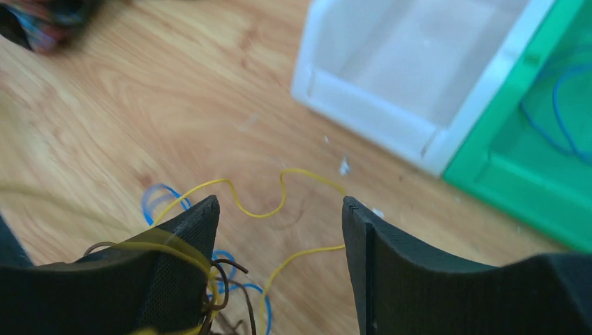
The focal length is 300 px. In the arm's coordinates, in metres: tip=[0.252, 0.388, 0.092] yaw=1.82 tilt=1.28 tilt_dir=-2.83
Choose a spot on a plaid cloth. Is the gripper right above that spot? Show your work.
Plaid cloth: at (40, 22)
Going straight down, the gripper lands at: (307, 233)
Offset right in the picture: about -0.271 m
Offset up in the picture: about 0.219 m
Picture right, in the arm's axes = (cos(yaw), sin(yaw)) = (cos(1.82), sin(1.82)) = (-0.247, 0.969)
Picture up, in the arm's axes = (-sin(yaw), cos(yaw)) = (-0.969, -0.247)
Move = offset right * picture right + offset up * picture up = -0.271 * (-0.247, 0.969) + 0.219 * (-0.969, -0.247) = (-0.145, -0.317) m
New position = tip + move = (0.252, 0.388) + (-0.145, -0.317) = (0.107, 0.071) m
Distance to move = sqrt((-0.145)^2 + (-0.317)^2) = 0.349 m
Lined up (within 0.02 m)? 0.349 >= 0.02, so no
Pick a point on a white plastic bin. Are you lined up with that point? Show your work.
White plastic bin: at (408, 61)
Going straight down, the gripper lands at: (307, 233)
Offset right in the picture: about 0.089 m
Offset up in the picture: about 0.139 m
Picture right, in the arm's axes = (cos(yaw), sin(yaw)) = (cos(1.82), sin(1.82)) = (-0.247, 0.969)
Picture up, in the arm's axes = (-sin(yaw), cos(yaw)) = (-0.969, -0.247)
Move = offset right * picture right + offset up * picture up = 0.089 * (-0.247, 0.969) + 0.139 * (-0.969, -0.247) = (-0.157, 0.052) m
New position = tip + move = (0.252, 0.388) + (-0.157, 0.052) = (0.095, 0.440) m
Distance to move = sqrt((-0.157)^2 + 0.052^2) = 0.165 m
Lined up (within 0.02 m)? 0.165 >= 0.02, so no
